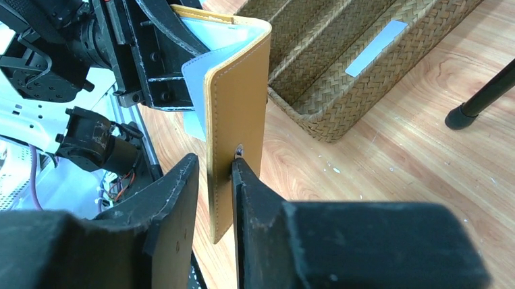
The answer for where the card holder near x=225, y=75 is vertically in the image relative to the woven tray near x=329, y=5 is down.
the depth move for the card holder near x=225, y=75 to reach the woven tray near x=329, y=5, relative to the camera, is farther
To come in line with the gripper, the woven tray near x=329, y=5 has to travel across the image to the left.
direction to move the woven tray near x=329, y=5 to reach the card holder near x=225, y=75, left or right: left
